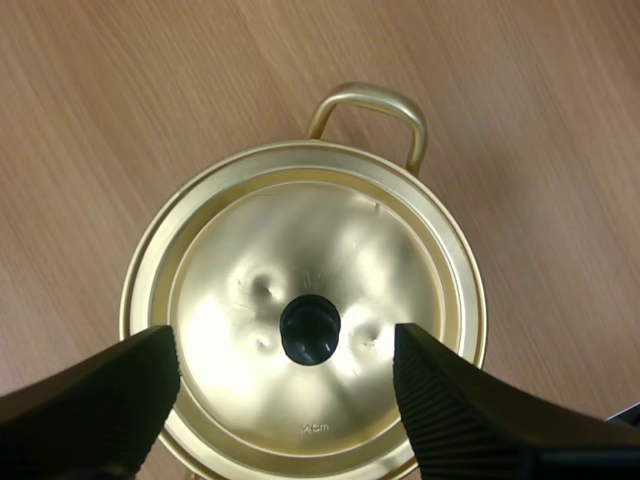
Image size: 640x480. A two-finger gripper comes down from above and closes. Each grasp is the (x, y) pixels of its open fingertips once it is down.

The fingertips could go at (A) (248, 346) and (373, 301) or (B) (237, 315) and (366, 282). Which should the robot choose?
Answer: A

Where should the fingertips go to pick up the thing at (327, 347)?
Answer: [[256, 315], [364, 336]]

